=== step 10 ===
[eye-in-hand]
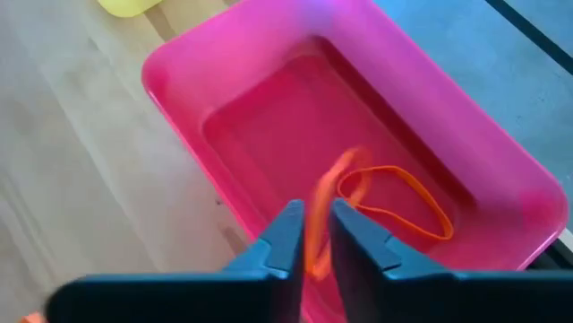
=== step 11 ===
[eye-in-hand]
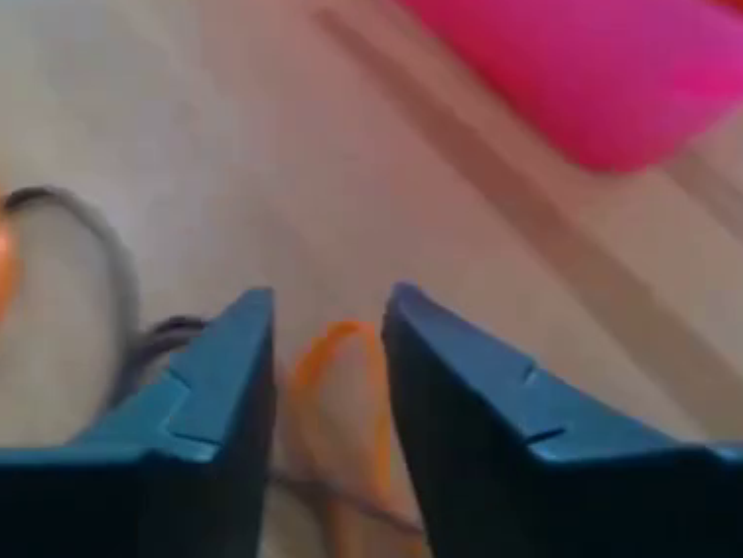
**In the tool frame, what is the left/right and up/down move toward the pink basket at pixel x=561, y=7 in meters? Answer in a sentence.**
The gripper is lined up with the pink basket at pixel x=561, y=7 once it moves 0.049m to the right and 0.047m up.

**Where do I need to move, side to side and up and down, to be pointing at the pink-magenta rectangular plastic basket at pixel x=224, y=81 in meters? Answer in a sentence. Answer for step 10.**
Aligning the claw with the pink-magenta rectangular plastic basket at pixel x=224, y=81 in the gripper's frame takes 0.055m to the left and 0.038m up.

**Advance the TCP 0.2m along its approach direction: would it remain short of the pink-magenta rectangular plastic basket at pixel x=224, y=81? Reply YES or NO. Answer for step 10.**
NO

